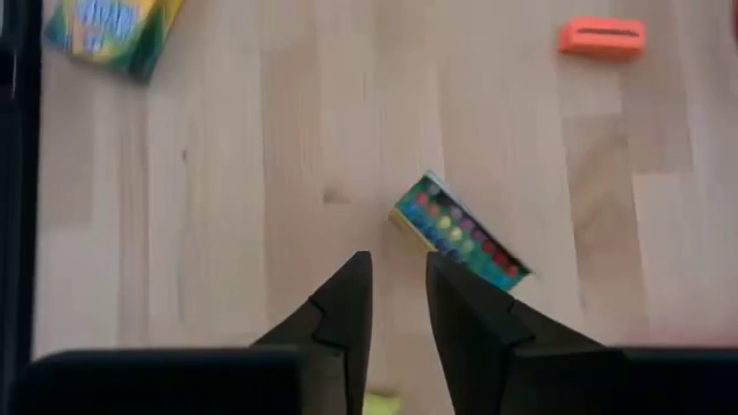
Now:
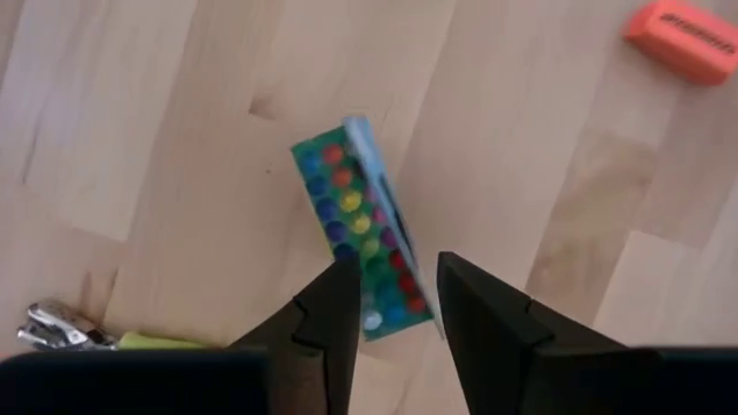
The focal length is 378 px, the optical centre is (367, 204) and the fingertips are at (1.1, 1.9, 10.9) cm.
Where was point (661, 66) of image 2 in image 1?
[596, 60]
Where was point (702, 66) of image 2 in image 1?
[622, 50]
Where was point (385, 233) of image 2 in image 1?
[473, 233]
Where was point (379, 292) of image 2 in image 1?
[485, 269]
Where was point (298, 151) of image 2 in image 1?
[400, 205]
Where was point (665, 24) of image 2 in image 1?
[584, 35]
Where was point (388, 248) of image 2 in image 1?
[479, 241]
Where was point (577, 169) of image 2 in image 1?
[571, 150]
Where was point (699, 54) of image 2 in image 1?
[615, 44]
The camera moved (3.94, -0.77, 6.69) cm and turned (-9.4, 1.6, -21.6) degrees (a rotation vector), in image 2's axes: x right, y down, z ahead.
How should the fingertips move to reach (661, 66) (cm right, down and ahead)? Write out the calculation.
In image 1: (596, 60)
Lens distortion: small
Corrected for the turn = (596, 60) rotated by (9.4, -1.6, 21.6) degrees = (645, 89)
Parallax in y = 89 - 66 = 23 px
Pixels from centre = 89 - 204 = -115 px
Depth = (focal length * move down - pixels from centre * move ahead) / parallax = (378 * (-0.77) - (-115) * 6.69) / 23 = (-291.06 - (-769.35)) / 23 = 478.29 / 23 = 20.8 cm
Right of the camera: about 16.4 cm
Down from the camera: about -7.7 cm
Offset = (right, down, depth) - fingertips = (16.4, -7.7, 20.8) - (1.1, 1.9, 10.9) = (15.3, -9.6, 9.9) cm
Would closing now pinch that exact spot? no
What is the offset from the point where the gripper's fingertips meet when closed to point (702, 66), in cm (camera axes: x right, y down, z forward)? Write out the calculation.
In image 1: (622, 50)
Lens distortion: small
Corrected for the turn = (622, 50) rotated by (9.4, -1.6, 21.6) degrees = (674, 89)
Parallax in x = 674 - 702 = -28 px
Pixels from centre = 674 - 367 = 307 px
Depth = (focal length * move right - pixels from centre * move ahead) / parallax = (378 * 3.94 - 307 * 6.69) / (-28) = (1489.32 - 2053.83) / (-28) = -564.51 / (-28) = 20.2 cm
Right of the camera: about 18.1 cm
Down from the camera: about -7.5 cm
Offset = (right, down, depth) - fingertips = (18.1, -7.5, 20.2) - (1.1, 1.9, 10.9) = (17.0, -9.4, 9.3) cm
Would closing now pinch that exact spot? no
